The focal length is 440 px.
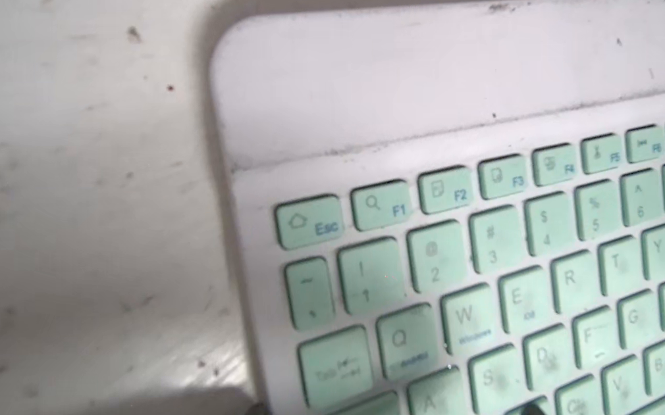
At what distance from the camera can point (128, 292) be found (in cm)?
8.5

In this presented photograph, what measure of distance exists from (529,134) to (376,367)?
0.205ft

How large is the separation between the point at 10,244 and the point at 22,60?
2.7 centimetres

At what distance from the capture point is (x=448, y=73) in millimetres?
97

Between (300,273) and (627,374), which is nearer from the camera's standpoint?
(300,273)

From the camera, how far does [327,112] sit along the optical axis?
0.090m

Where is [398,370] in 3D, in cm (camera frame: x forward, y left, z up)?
(9.7, -1.5, -3.3)

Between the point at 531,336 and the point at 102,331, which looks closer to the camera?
the point at 102,331

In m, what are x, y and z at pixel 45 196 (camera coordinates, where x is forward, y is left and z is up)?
(0.077, 0.045, 0.002)

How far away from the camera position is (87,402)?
82 mm

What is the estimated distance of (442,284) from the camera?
0.099 m

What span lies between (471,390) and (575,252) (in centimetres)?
4.2

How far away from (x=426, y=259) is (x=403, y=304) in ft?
0.034

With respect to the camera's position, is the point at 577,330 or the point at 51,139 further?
the point at 577,330

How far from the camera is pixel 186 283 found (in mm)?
92

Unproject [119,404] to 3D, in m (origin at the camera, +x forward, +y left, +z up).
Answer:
(0.085, 0.036, -0.032)

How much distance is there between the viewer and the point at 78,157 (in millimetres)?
79

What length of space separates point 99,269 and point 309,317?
38mm

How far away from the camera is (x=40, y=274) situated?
0.078 meters

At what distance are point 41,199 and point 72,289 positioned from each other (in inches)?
0.57

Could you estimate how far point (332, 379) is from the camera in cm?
9.4
